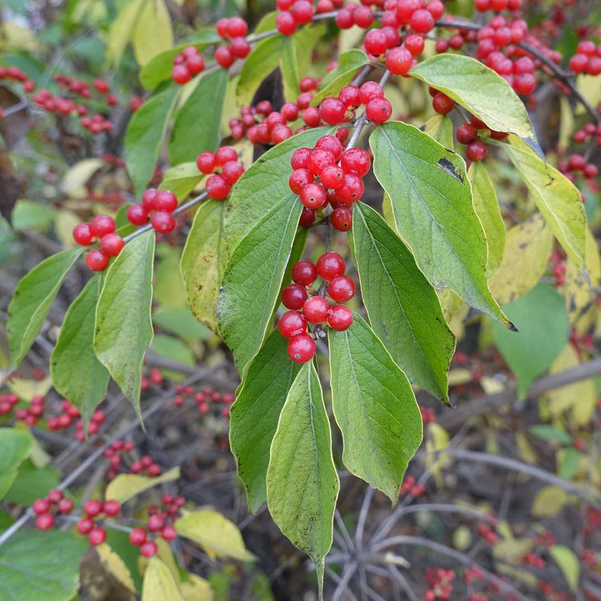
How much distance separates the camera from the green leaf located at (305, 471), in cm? It's 19.9 cm away.
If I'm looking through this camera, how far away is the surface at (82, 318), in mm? Maybe 253 mm.
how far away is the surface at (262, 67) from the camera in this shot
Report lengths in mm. I'd estimate 294 mm.
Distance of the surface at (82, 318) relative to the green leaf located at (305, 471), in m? roughly 0.098 m
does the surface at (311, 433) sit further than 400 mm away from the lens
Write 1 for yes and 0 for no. 0
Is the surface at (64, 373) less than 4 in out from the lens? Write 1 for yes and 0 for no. 0
